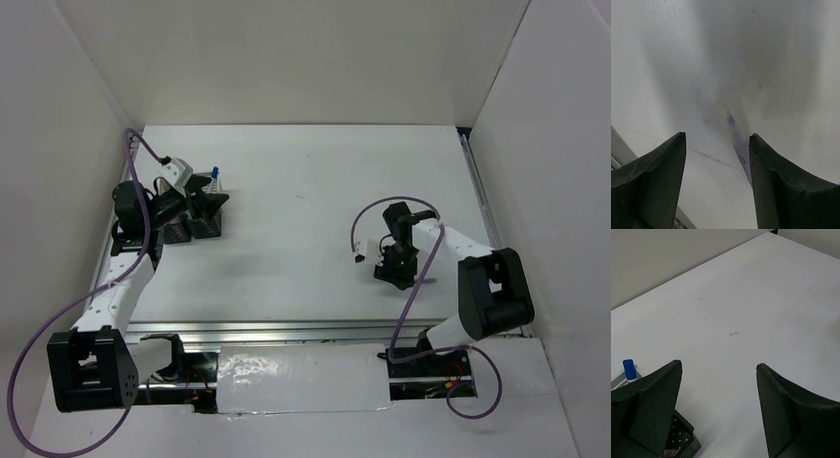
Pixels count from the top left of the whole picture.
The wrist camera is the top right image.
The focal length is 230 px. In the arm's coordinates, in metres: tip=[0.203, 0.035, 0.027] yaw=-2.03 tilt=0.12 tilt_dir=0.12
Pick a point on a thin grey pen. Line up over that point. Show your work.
Thin grey pen: pixel (737, 139)
Where the gripper would land: (719, 116)
Gap right in the image ≈ 0.014 m
Gap up in the image ≈ -0.023 m
Image right, in the arm's axes = (cos(yaw), sin(yaw)) = (cos(-2.03), sin(-2.03)) = (-0.443, -0.896)
Image up, in the arm's axes = (-sin(yaw), cos(yaw)) = (0.896, -0.443)
Move = gap right × image right + gap up × image up = 0.014 × (-0.443, -0.896) + (-0.023) × (0.896, -0.443) = (-0.027, -0.002) m
Goal = tip + move = (0.203, 0.035) + (-0.027, -0.002) = (0.176, 0.033) m
Distance to move = √((-0.027)² + (-0.002)²) = 0.027 m
Lined up before the move (within 0.02 m)? 0.027 ≥ 0.02, so no
